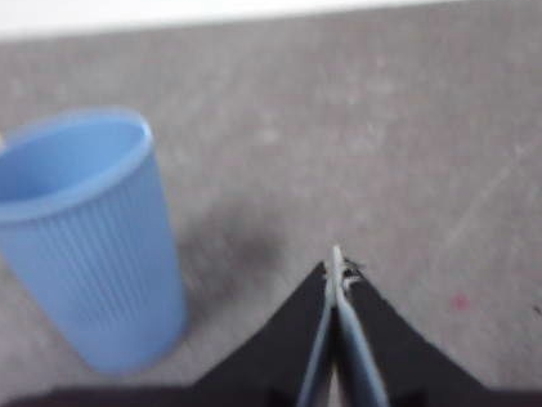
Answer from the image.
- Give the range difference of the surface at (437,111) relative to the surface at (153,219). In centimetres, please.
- The gap is 18.2 centimetres.
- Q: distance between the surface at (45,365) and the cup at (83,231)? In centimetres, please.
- I get 10.8 centimetres.
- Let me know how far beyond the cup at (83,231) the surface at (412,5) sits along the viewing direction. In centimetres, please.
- Around 43.5 centimetres deeper.
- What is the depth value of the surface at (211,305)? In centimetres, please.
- 32.7 centimetres from the camera.
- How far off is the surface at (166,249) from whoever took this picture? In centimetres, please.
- Maybe 29.0 centimetres.
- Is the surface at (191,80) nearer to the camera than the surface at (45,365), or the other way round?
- The surface at (45,365) is nearer the lens.
